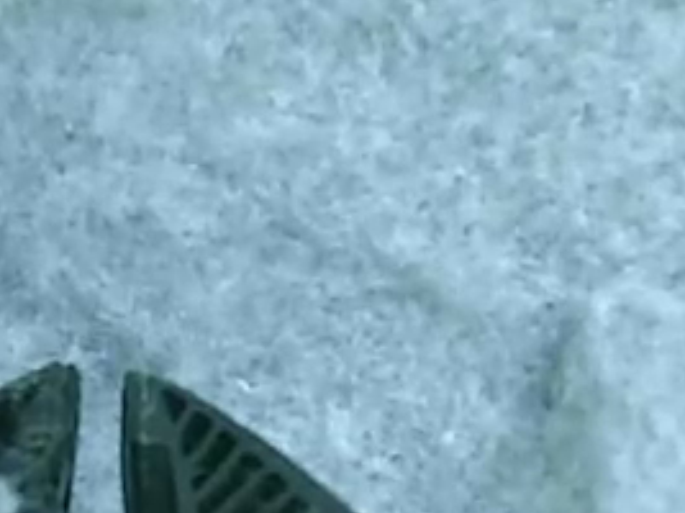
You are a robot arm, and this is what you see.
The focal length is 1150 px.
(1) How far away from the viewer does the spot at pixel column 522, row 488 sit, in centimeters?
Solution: 14.0 centimeters
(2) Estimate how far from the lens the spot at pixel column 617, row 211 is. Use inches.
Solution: 5.7 inches
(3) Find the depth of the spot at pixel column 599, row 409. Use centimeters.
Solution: 14.2 centimeters
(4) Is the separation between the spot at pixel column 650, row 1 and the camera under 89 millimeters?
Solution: No
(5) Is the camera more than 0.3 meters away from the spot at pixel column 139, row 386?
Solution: No
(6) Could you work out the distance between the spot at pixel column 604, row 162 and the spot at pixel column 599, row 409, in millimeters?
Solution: 29 millimeters
